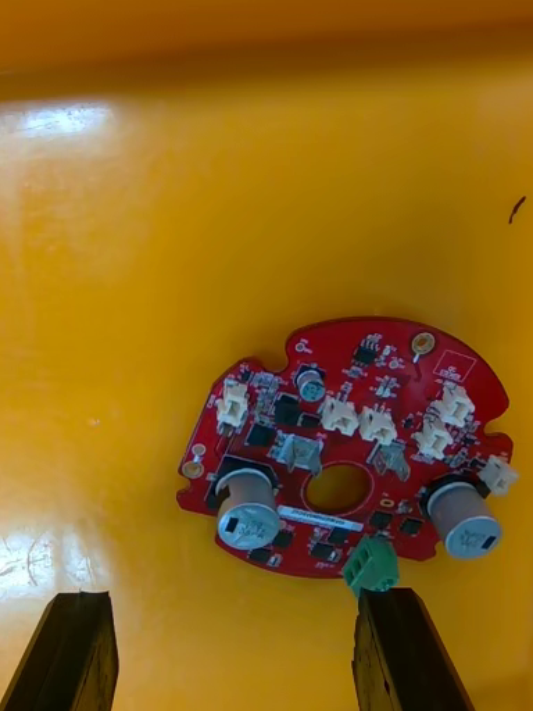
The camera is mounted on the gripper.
Estimate the distance from the camera to the board located at (350, 468). Use m. Leave out the unit.
0.157
Measure how far point (347, 311) and the board located at (350, 468) are from each other. Use m. Leave out the unit.
0.045
Estimate depth: point (174, 0). Use m. Leave out the unit.
0.116
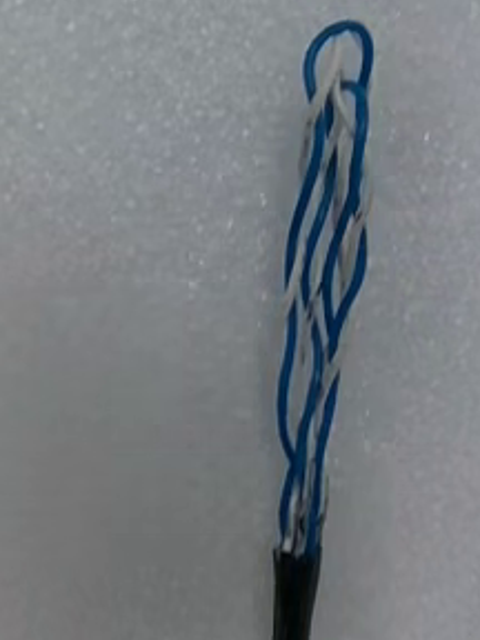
Estimate the distance from the camera to point (92, 310). Use m. Leave out the unit.
0.108
Measure how far point (358, 3) and point (398, 205) are from each other. Use m. Leave out the unit.
0.023
Estimate depth: point (245, 290). Use m. Leave out the unit.
0.109
